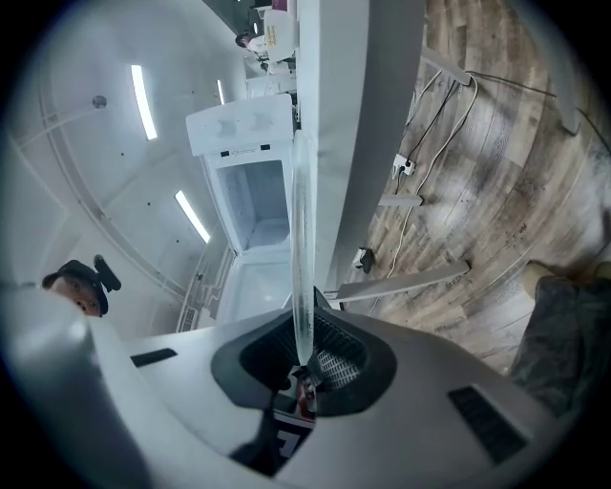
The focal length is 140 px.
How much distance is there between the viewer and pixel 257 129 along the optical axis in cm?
24.5

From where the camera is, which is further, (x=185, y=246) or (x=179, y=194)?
(x=185, y=246)

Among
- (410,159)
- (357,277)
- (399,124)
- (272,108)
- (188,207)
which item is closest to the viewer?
(399,124)

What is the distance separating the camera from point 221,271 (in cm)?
315.8

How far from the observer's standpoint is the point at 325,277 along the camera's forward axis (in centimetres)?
21.8

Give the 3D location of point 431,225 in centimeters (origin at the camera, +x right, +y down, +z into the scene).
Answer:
(72.4, -8.1, 70.2)

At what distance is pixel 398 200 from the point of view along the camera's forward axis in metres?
0.73

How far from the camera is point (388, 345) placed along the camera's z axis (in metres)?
0.06

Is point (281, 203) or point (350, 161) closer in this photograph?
point (350, 161)

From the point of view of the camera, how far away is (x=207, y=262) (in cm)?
300.4

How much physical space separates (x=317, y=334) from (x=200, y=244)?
4.12m

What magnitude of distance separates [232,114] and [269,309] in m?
0.46

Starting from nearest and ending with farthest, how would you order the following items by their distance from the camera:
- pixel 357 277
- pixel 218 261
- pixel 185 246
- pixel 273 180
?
pixel 273 180
pixel 357 277
pixel 185 246
pixel 218 261

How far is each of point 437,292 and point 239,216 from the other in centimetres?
110.6

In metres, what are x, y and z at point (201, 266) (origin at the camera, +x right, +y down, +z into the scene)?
(-2.449, 0.629, 2.829)

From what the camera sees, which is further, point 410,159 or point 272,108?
point 410,159

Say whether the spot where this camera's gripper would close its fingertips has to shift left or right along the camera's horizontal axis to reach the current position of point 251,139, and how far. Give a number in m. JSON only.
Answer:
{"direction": "left", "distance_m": 0.114}

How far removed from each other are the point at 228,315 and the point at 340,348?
35.9 centimetres

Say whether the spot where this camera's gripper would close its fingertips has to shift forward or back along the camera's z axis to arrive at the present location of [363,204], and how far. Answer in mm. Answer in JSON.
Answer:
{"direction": "forward", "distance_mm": 23}

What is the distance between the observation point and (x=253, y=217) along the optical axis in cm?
62.5

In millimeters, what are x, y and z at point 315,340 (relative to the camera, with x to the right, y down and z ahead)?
(5, 76, 95)

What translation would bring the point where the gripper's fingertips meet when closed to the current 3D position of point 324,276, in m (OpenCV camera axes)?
(0.030, 0.003, 0.108)

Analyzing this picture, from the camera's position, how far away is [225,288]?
0.37m

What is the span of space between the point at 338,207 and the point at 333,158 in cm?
4.0

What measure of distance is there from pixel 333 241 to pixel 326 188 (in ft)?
0.21

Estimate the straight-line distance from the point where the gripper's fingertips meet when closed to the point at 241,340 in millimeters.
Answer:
54

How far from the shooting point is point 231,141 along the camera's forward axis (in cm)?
25.3
